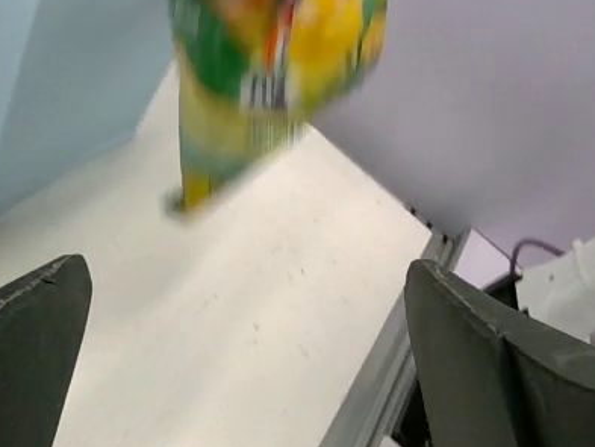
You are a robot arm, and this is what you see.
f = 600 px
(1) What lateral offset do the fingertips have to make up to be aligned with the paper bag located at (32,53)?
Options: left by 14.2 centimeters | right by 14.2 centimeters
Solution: left by 14.2 centimeters
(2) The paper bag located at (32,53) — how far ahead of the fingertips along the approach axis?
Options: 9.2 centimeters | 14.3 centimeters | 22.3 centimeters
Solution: 22.3 centimeters
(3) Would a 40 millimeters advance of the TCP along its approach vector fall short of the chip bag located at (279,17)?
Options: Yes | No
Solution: Yes
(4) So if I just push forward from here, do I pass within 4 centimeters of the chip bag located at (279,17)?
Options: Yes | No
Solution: Yes
